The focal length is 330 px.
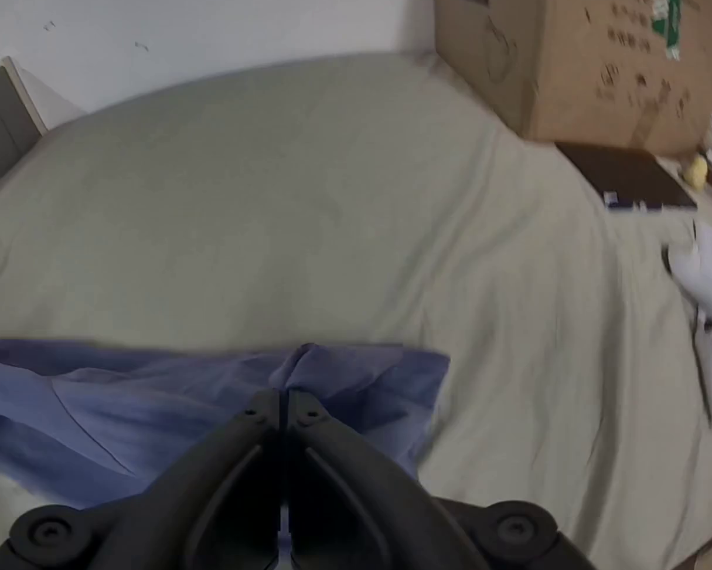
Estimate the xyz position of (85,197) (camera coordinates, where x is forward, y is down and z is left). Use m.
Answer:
(0.447, -0.154, 0.480)

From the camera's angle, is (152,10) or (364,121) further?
(152,10)

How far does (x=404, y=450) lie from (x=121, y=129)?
916 millimetres

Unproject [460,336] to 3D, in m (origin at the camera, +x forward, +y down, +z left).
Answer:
(0.284, 0.045, -0.092)

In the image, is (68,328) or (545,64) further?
(545,64)

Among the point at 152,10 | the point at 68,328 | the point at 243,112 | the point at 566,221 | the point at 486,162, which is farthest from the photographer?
the point at 152,10

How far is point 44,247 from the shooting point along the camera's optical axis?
14.51 inches

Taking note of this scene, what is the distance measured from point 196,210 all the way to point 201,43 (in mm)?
781

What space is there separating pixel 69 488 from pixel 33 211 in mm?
601

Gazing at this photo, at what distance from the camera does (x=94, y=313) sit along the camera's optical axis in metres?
0.297

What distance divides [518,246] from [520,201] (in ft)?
0.269

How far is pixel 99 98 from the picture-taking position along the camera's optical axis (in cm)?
81.7

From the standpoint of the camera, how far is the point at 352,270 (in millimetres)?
331

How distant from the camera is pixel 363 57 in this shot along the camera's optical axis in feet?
2.660

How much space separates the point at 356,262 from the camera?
13.23 inches

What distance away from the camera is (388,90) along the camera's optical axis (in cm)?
62.9

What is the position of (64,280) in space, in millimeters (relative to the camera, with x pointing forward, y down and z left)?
(326, 3, 384)

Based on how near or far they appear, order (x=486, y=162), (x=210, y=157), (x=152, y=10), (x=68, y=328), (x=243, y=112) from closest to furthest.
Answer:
(x=68, y=328) < (x=486, y=162) < (x=210, y=157) < (x=243, y=112) < (x=152, y=10)

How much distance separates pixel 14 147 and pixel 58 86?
29.1 centimetres

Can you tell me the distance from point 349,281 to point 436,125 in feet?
1.178

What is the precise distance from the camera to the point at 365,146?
47.9 cm

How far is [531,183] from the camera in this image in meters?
0.415
